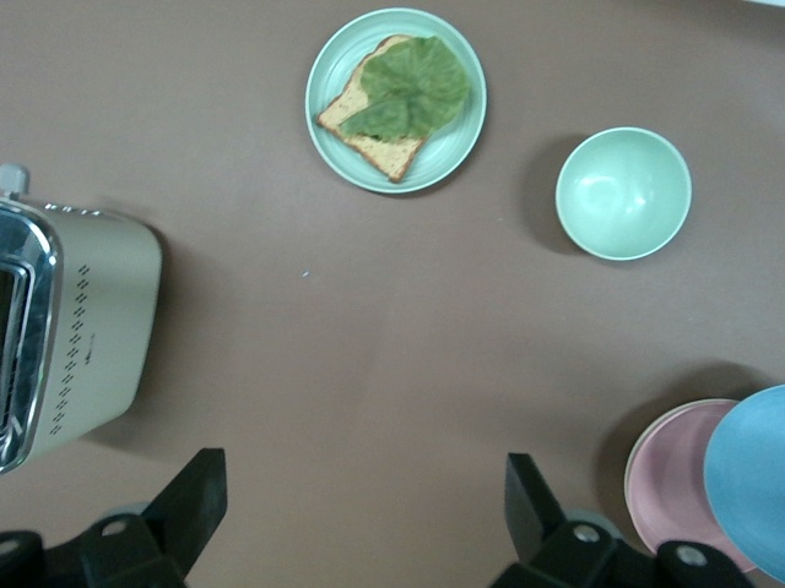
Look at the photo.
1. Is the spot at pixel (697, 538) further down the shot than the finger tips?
yes
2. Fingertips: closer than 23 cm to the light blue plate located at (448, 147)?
no
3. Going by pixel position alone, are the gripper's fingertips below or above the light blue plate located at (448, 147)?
below
